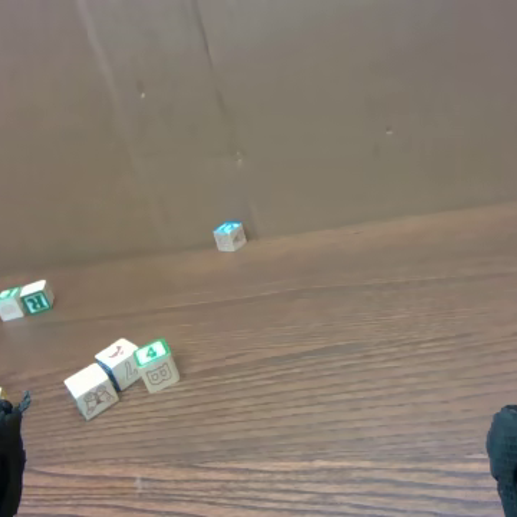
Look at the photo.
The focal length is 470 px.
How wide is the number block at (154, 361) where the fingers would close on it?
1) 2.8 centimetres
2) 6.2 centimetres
1
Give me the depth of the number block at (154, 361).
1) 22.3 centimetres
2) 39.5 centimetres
2
